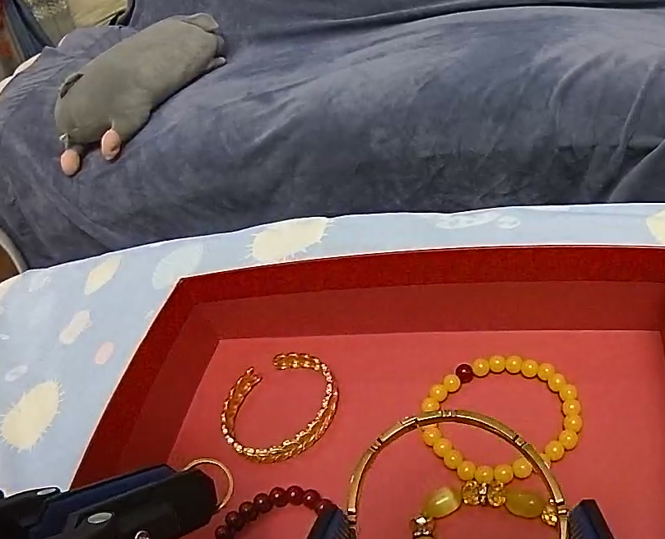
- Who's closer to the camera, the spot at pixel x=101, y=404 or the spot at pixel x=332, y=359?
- The spot at pixel x=332, y=359.
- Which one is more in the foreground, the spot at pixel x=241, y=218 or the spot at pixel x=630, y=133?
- The spot at pixel x=630, y=133.
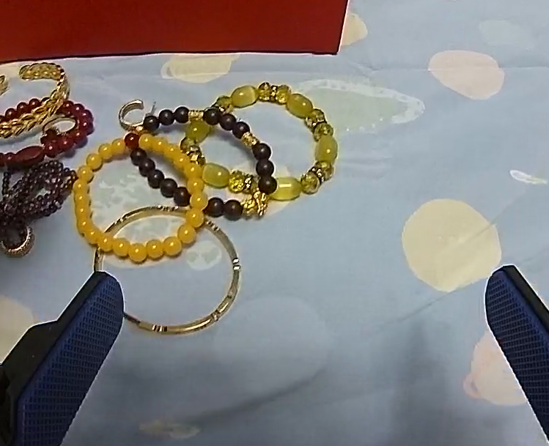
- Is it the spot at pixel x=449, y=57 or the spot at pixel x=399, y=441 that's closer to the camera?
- The spot at pixel x=399, y=441.
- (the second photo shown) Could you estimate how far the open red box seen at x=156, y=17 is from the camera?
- Approx. 219 mm.
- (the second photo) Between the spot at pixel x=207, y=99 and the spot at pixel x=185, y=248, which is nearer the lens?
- The spot at pixel x=185, y=248.
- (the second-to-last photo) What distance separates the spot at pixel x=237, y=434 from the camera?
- Approx. 234 mm.
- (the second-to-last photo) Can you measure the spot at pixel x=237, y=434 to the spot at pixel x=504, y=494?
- Approx. 129 mm.
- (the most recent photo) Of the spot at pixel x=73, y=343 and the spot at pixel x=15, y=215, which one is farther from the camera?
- The spot at pixel x=15, y=215.
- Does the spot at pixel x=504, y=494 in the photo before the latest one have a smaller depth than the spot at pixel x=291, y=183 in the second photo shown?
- Yep.
